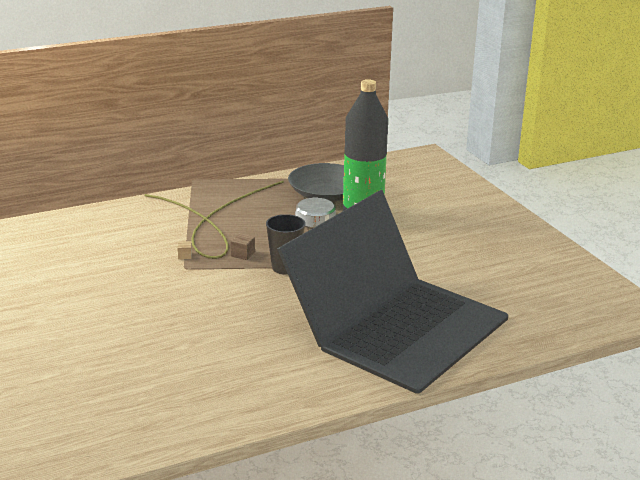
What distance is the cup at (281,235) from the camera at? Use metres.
2.03 m
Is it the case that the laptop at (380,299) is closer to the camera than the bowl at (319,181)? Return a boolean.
true
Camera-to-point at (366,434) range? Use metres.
2.88 m
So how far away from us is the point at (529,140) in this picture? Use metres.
4.40 m
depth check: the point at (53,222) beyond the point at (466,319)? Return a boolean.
true
